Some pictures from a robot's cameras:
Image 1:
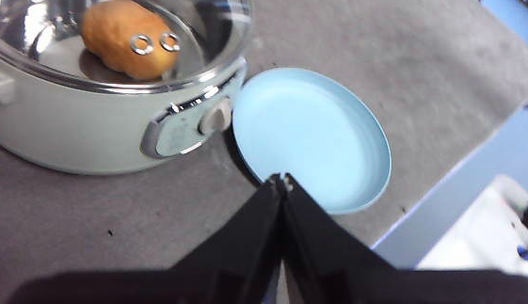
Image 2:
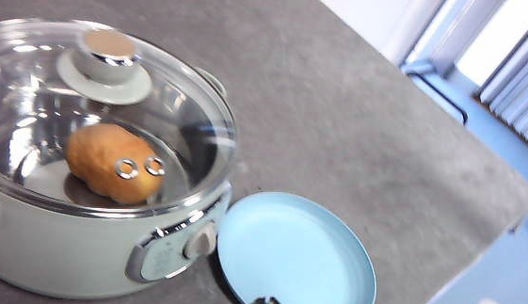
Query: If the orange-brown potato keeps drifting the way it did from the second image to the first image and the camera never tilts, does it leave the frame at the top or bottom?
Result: top
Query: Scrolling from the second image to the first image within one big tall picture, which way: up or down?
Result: down
